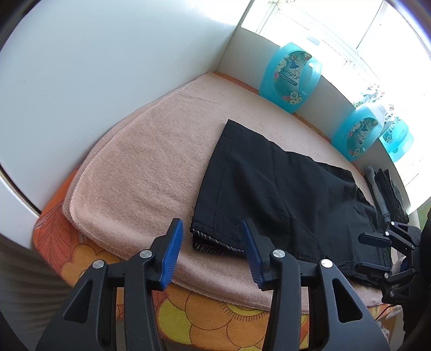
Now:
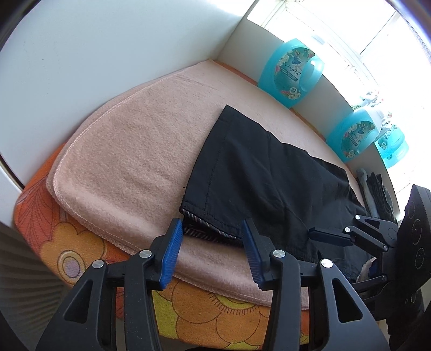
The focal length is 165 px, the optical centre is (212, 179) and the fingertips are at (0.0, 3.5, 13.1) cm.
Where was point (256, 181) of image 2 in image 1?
[261, 194]
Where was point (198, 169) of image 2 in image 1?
[205, 189]
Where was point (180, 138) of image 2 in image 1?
[186, 158]
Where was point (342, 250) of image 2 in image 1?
[351, 253]
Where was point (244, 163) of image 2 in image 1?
[248, 178]
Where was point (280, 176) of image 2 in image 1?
[284, 186]
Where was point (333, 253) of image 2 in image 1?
[342, 256]
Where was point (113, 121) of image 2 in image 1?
[120, 146]
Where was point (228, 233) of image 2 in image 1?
[237, 247]
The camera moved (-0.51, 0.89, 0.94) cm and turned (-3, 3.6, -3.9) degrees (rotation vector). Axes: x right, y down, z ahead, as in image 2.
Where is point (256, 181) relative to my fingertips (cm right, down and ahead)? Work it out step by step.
Match in image 1: (261, 194)
Lens distortion: small
With the camera's turn undone = (261, 194) rotated by (3, -3.6, 3.9) degrees = (249, 188)
Disparity in x = 249 − 256 = -7 px, too small to triangulate
Depth by eye ≈ 17.0 cm
Right of the camera ≈ 4.7 cm
Down from the camera ≈ 0.2 cm
From the fingertips = (right, down, depth) − fingertips = (4.7, 0.2, 17.0) − (0.0, 3.5, 13.1) = (4.7, -3.3, 3.9) cm
If I closed now, would that point be between the fingertips? no
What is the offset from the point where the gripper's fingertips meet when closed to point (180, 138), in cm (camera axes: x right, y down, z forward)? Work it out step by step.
Match in image 1: (186, 158)
Lens distortion: small
With the camera's turn undone = (186, 158) rotated by (3, -3.6, 3.9) degrees = (177, 147)
Disparity in y = 147 − 138 = 9 px, too small to triangulate
Depth by eye ≈ 17.1 cm
Right of the camera ≈ -3.4 cm
Down from the camera ≈ -4.4 cm
From the fingertips = (right, down, depth) − fingertips = (-3.4, -4.4, 17.1) − (0.0, 3.5, 13.1) = (-3.4, -7.9, 4.0) cm
If I closed now, would that point be between the fingertips? no
